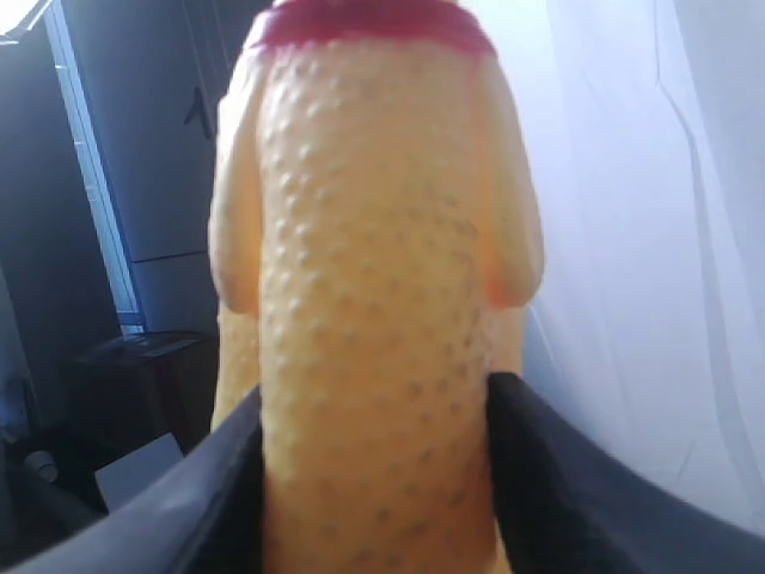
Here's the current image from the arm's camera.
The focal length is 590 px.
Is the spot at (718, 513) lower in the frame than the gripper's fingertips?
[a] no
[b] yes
[b]

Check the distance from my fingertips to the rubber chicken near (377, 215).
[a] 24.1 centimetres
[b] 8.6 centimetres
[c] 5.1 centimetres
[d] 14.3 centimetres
[c]

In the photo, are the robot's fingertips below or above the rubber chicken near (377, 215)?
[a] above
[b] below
[b]

